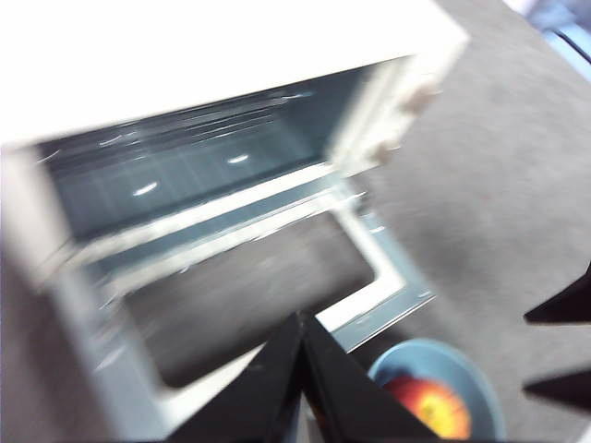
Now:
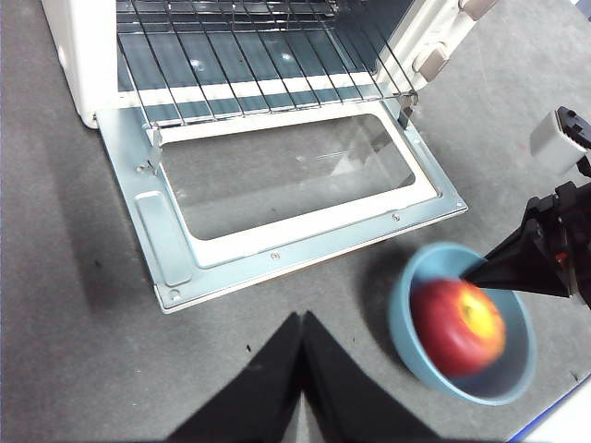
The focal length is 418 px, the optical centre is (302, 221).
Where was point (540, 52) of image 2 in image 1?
[496, 84]
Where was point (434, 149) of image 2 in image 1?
[399, 221]
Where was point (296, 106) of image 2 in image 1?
[252, 225]
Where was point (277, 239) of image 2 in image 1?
hidden
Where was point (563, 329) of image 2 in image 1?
hidden
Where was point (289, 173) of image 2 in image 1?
[256, 283]
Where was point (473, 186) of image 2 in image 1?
[441, 253]
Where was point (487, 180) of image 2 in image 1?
[454, 243]
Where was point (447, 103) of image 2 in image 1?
[407, 166]
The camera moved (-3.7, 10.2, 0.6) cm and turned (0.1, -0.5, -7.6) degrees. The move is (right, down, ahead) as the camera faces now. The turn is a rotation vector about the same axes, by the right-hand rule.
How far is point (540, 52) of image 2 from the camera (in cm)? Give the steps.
Match in image 1: (496, 84)
Lens distortion: small
With the camera's turn undone = (496, 84) rotated by (-0.1, 0.5, 7.6) degrees = (517, 111)
Parallax in y = 111 - 52 = 59 px
Pixels from centre = 111 - 221 = -110 px
Depth = (focal length × move down - pixels from centre × move ahead) / parallax = (418 × 10.2 - (-110) × 0.6) / 59 = (4263.6 - (-66)) / 59 = 4329.6 / 59 = 73.4 cm
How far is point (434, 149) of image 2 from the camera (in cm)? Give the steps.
Match in image 1: (399, 221)
Lens distortion: small
With the camera's turn undone = (399, 221) rotated by (-0.1, 0.5, 7.6) degrees = (402, 235)
Parallax in y = 235 - 149 = 86 px
Pixels from centre = 235 - 221 = 14 px
Depth = (focal length × move down - pixels from centre × move ahead) / parallax = (418 × 10.2 - 14 × 0.6) / 86 = (4263.6 - 8.4) / 86 = 4255.2 / 86 = 49.5 cm
